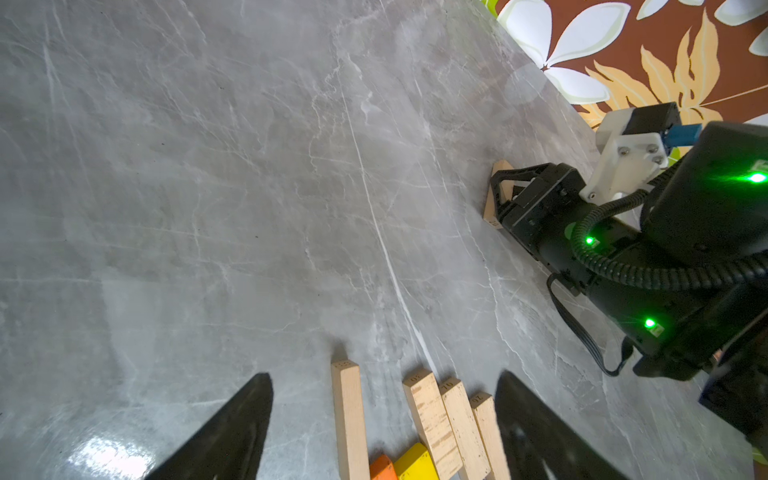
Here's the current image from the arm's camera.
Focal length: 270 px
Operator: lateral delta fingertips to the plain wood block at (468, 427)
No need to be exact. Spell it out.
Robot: right: seventy-five millimetres
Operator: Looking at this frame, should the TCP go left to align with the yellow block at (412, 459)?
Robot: no
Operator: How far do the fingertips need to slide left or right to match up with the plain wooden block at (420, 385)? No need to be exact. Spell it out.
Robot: right: thirty-one millimetres
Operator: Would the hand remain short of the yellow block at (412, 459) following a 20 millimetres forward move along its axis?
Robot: yes
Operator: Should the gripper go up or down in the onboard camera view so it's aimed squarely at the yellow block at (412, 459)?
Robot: down
